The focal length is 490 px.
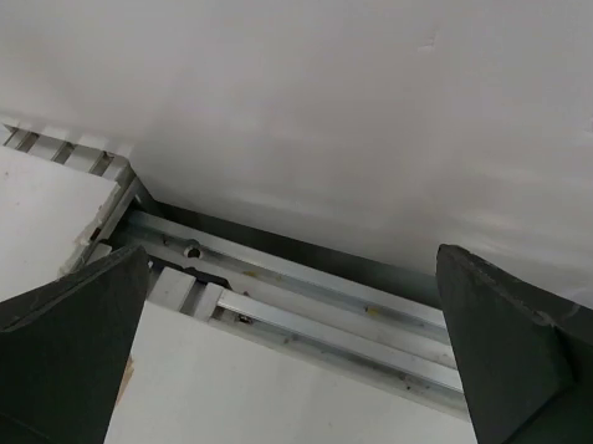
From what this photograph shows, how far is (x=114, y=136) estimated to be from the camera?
0.309 m

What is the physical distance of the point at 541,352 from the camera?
3.29 inches

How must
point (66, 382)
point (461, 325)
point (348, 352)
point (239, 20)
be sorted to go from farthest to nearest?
point (348, 352) → point (239, 20) → point (461, 325) → point (66, 382)

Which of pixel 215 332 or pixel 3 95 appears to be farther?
pixel 3 95

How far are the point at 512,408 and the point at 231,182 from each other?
23.7cm

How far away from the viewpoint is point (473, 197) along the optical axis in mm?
232

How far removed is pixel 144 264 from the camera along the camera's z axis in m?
0.156

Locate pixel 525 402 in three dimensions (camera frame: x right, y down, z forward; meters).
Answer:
(0.043, 0.034, 0.090)

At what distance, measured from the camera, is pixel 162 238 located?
31.9 centimetres

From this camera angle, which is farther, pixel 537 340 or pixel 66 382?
pixel 66 382

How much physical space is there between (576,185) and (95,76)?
0.779ft

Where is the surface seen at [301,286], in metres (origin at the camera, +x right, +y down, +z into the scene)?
(0.003, 0.038, 0.289)

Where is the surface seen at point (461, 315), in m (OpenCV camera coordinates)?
(0.043, 0.024, 0.126)

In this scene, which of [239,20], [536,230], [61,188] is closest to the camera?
[239,20]

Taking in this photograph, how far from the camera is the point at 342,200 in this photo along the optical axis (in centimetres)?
28.1

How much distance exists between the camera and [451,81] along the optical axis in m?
0.173

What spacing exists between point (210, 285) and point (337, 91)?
0.468ft

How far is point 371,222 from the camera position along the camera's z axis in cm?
29.0

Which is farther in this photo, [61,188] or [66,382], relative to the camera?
[61,188]

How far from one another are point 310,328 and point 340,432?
0.054 metres

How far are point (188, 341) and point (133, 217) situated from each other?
0.352 ft

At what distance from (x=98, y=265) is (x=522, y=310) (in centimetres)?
10.0

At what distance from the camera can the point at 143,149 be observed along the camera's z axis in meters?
0.313
